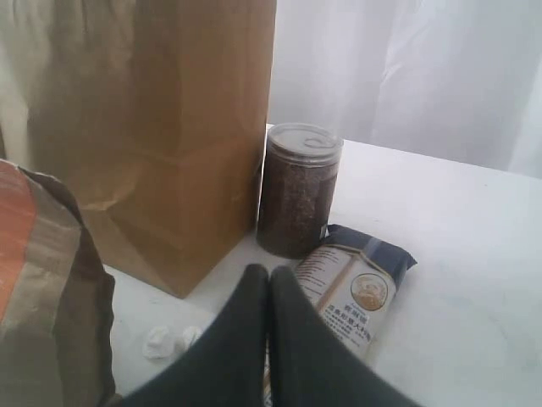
1. Depth check: is the point at (107, 387) in front of the point at (128, 356) from the camera's point of view?
yep
2. Compare the depth of the point at (173, 112) and the point at (348, 14). Which is farther?
The point at (348, 14), I'd say.
3. Depth estimate for the point at (340, 75), please. Roughly is fine.
The camera is 30 inches from the point at (340, 75).
4. how far away is the point at (340, 75) from the point at (167, 202)
Roughly is fine.
Approximately 21 inches.
5. Quick check: how far is the point at (107, 387) from the point at (222, 89)? Roughly is fine.
Around 9 inches, point to point.
